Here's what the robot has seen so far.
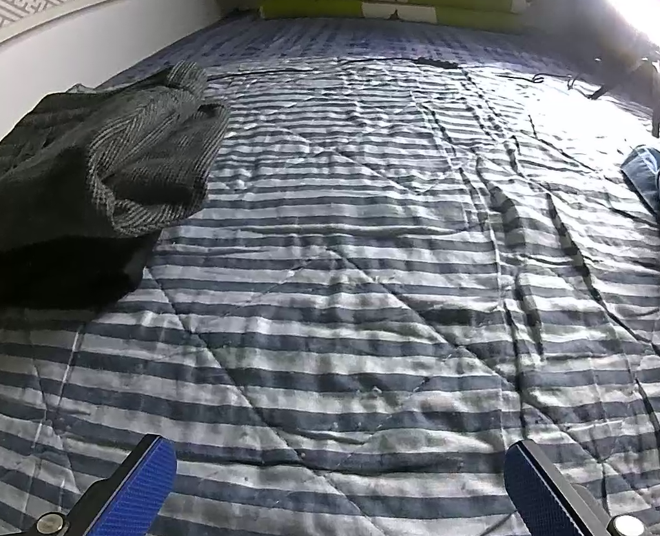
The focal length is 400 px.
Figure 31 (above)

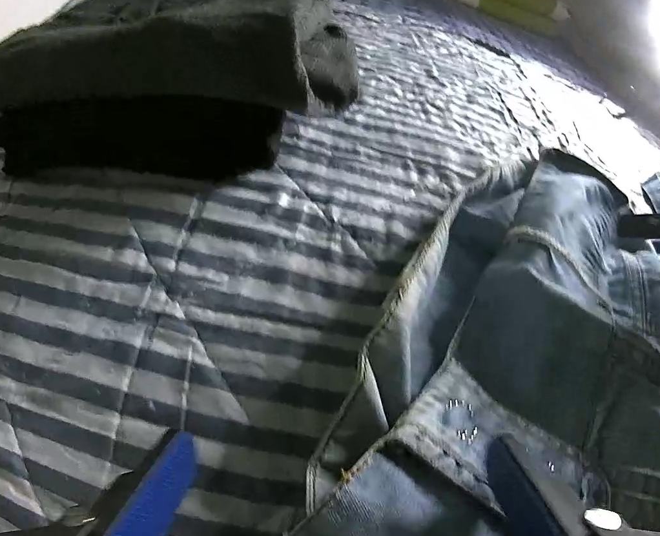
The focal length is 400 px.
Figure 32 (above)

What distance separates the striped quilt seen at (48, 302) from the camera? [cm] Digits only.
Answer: 16.9
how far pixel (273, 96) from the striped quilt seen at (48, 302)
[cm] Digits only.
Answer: 16.0
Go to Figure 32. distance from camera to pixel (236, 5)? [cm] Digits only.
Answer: 20.6
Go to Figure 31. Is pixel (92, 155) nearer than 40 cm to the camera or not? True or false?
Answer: True
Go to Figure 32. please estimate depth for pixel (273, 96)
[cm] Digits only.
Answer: 19.6
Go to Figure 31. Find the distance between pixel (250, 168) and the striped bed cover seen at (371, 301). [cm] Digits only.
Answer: 18.0
